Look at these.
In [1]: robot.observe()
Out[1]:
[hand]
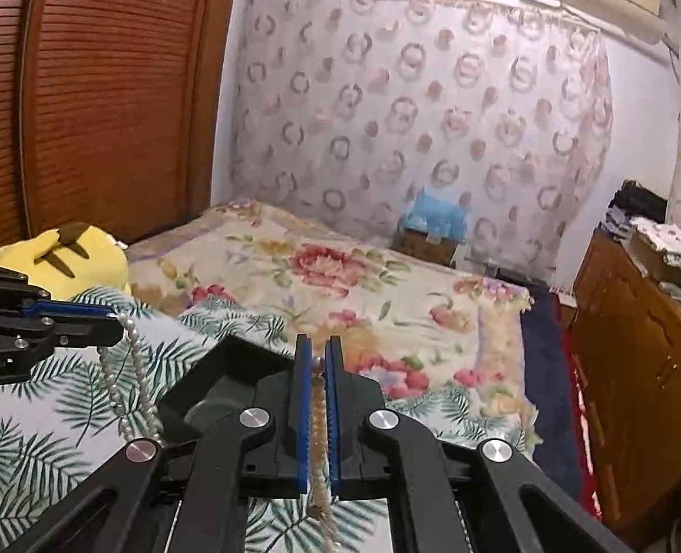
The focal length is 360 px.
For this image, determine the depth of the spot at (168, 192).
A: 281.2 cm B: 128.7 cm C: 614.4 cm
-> B
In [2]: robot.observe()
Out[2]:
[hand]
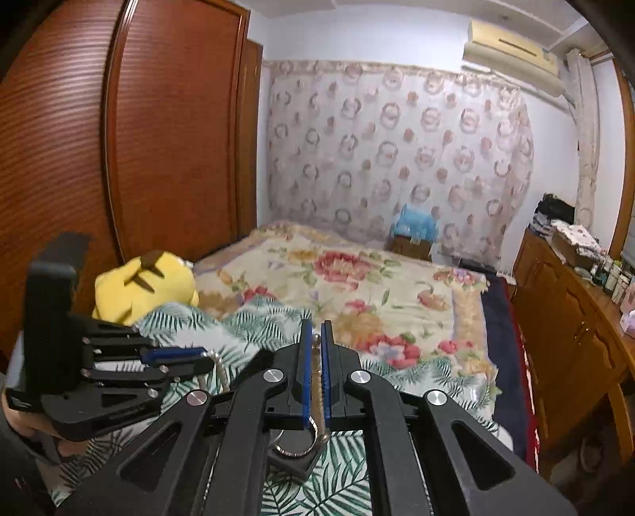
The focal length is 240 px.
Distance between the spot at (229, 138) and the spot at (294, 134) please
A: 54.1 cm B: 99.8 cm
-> B
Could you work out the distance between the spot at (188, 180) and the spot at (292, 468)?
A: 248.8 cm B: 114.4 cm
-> B
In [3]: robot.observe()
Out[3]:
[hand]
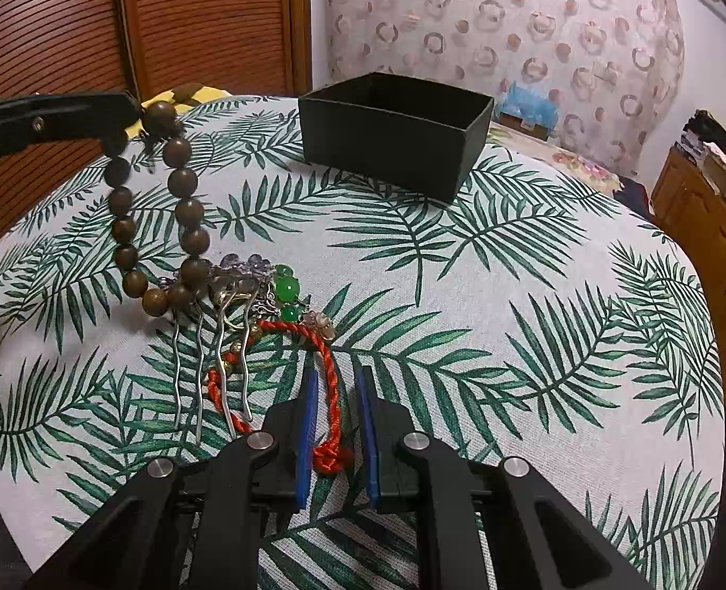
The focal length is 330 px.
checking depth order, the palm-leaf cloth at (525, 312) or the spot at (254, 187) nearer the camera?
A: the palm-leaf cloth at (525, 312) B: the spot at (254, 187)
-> A
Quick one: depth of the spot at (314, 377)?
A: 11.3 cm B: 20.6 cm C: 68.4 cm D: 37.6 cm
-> A
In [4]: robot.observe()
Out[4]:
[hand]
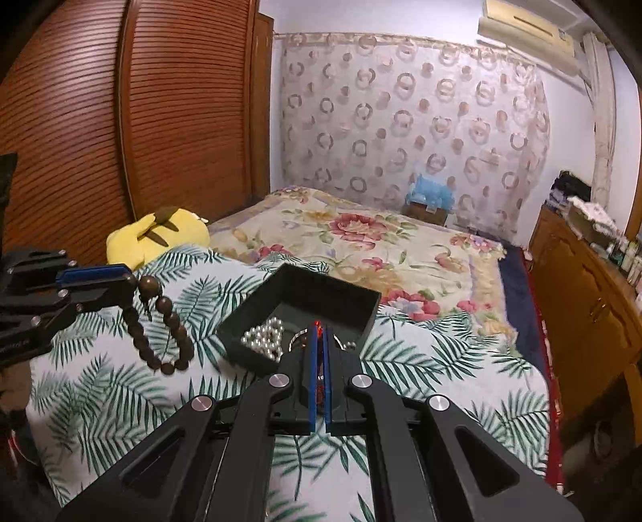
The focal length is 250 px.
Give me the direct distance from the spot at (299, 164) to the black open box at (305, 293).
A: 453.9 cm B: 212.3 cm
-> B
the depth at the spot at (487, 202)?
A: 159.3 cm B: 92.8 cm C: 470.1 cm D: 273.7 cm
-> A
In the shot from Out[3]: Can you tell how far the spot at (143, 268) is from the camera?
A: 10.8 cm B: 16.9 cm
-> B
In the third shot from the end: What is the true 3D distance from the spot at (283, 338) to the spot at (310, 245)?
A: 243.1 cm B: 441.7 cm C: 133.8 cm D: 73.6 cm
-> D
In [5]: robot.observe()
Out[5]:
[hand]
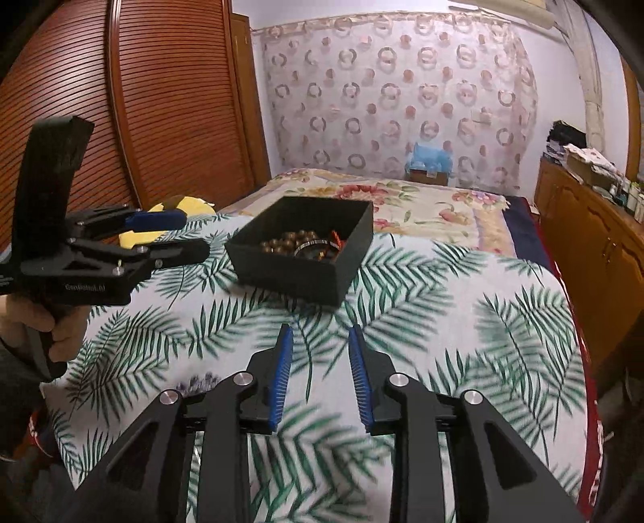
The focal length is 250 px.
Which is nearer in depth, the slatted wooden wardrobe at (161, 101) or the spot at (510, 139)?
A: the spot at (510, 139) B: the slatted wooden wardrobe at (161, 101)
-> B
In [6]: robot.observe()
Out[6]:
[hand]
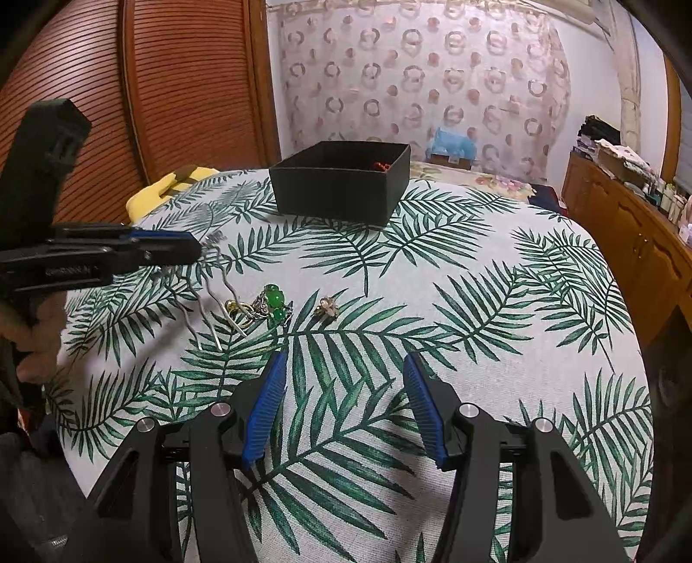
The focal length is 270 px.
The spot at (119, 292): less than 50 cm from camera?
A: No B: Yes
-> B
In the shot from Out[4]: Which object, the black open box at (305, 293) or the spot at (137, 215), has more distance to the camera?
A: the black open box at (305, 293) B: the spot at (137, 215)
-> B
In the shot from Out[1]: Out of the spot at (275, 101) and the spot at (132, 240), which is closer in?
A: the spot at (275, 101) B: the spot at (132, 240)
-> B
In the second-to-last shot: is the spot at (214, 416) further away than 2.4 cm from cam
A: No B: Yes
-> B
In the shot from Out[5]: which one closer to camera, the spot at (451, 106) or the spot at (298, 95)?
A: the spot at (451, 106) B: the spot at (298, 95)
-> A
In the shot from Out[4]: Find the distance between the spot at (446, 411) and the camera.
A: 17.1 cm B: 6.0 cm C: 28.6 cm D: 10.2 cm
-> B
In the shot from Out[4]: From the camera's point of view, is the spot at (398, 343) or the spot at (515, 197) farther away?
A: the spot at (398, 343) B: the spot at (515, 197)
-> B
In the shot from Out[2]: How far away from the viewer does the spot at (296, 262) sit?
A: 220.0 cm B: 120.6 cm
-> B
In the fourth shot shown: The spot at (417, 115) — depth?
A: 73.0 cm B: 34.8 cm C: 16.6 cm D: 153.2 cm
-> D
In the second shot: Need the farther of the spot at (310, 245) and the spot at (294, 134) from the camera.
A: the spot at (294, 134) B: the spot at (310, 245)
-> A
